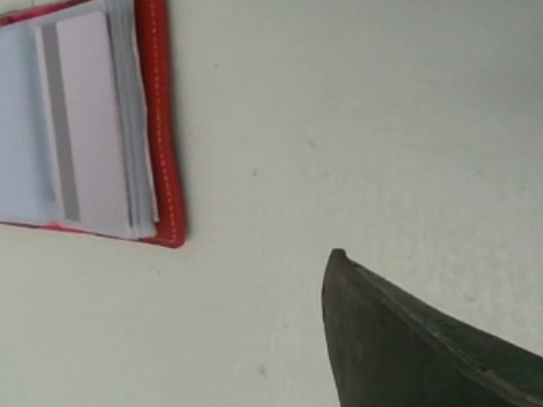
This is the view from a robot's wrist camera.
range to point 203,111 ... 10.3 inches
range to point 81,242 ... 12.7 inches
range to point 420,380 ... 4.0 inches
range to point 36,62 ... 11.8 inches
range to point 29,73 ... 11.9 inches
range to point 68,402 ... 14.0 inches
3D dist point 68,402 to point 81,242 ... 3.7 inches
